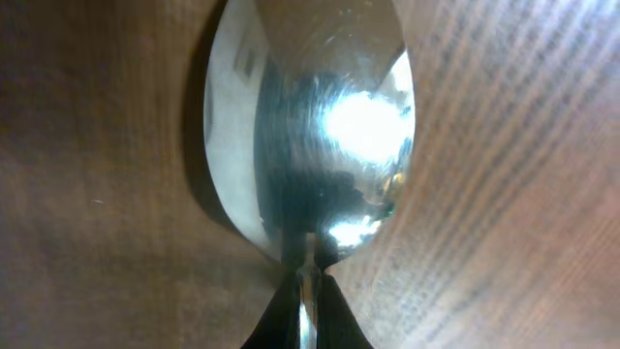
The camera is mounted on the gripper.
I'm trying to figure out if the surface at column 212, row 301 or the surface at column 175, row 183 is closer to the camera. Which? Closer: the surface at column 175, row 183
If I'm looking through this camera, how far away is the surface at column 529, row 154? That's 8.0 cm.
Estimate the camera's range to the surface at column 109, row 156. It's about 7.2 cm away.
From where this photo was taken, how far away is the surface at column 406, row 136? I'd estimate 6.9 cm.
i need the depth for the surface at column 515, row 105 About 7.3 cm from the camera.
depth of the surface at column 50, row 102 The depth is 6.5 cm.
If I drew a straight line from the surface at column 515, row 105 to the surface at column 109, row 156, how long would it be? 9.5 cm
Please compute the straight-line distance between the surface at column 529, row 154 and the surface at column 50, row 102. 11.2 cm
